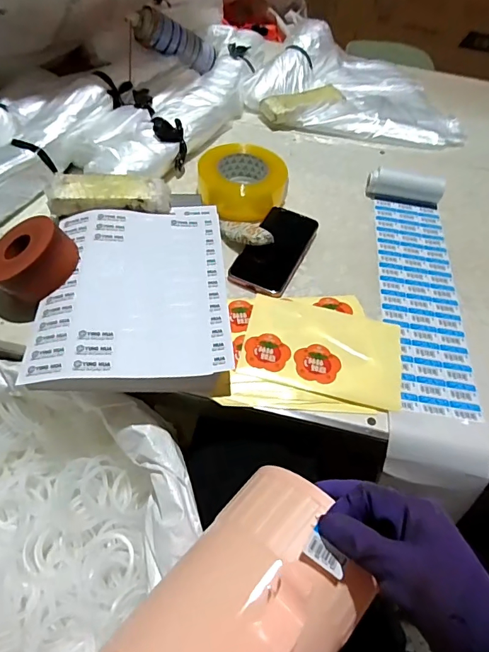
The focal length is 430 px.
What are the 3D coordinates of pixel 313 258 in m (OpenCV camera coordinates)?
(0.100, -0.097, 0.628)

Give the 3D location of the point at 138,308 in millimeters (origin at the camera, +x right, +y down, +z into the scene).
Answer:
(-121, -21, 500)

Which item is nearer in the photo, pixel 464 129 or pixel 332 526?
pixel 332 526

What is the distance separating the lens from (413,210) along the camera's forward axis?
71.7cm

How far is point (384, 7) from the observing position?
2.092 metres

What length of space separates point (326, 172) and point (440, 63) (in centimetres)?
200.7

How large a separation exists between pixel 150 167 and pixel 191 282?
0.781ft

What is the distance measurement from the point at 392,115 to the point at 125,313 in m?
0.683

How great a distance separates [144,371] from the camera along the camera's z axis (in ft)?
1.481

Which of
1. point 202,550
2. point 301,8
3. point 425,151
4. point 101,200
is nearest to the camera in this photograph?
point 202,550

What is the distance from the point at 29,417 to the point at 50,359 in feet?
0.493

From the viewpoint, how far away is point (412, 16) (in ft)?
6.931

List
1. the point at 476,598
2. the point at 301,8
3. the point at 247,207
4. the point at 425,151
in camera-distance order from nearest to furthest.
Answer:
the point at 476,598 → the point at 247,207 → the point at 425,151 → the point at 301,8

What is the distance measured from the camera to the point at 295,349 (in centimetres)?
52.2

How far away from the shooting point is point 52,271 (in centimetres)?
50.3

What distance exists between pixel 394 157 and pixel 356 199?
0.508 feet

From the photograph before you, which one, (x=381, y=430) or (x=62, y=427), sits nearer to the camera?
(x=381, y=430)

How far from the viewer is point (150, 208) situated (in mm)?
592

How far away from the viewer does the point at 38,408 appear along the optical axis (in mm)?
571

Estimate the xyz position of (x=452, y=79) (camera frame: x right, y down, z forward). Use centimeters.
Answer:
(48.5, -57.5, 101.3)

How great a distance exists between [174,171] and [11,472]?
0.495m

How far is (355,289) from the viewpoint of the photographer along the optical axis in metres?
0.600

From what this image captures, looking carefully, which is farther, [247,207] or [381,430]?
[247,207]
